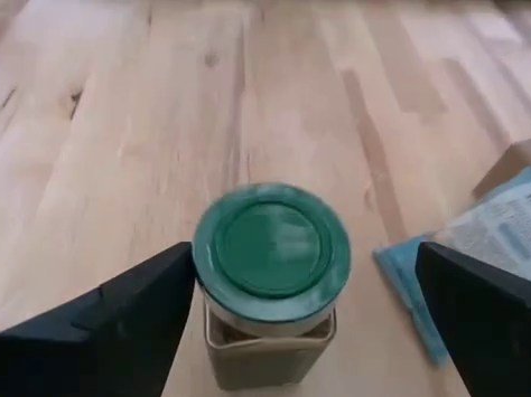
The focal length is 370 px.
end effector lateral offset to the green bottle located at <271, 281> (cm): left by 1.2
